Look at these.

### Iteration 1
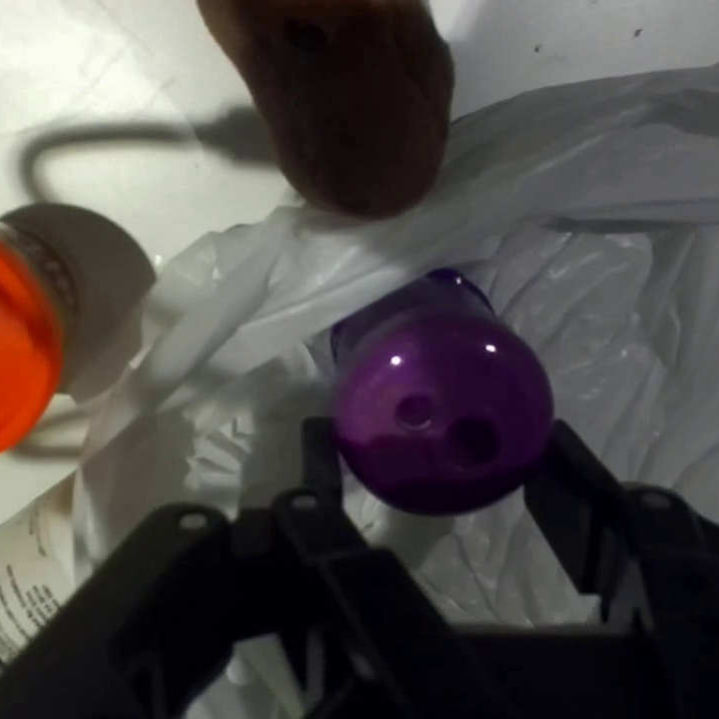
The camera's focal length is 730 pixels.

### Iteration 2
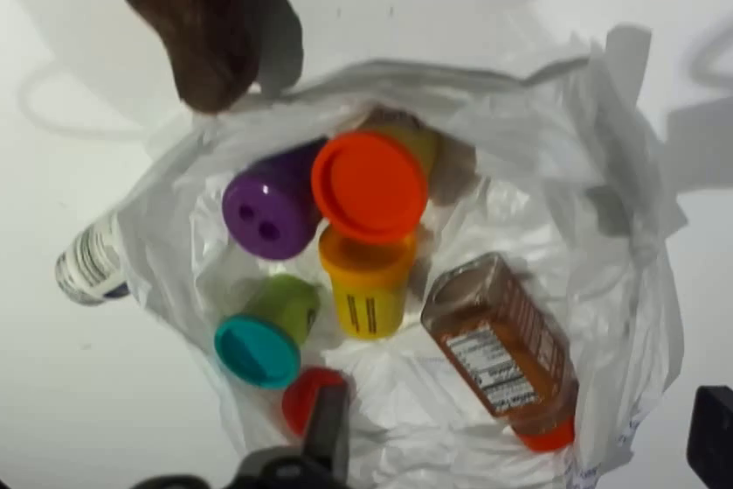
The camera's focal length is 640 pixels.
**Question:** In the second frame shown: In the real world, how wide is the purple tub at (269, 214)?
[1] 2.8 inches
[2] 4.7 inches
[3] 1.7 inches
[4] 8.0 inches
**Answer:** [3] 1.7 inches

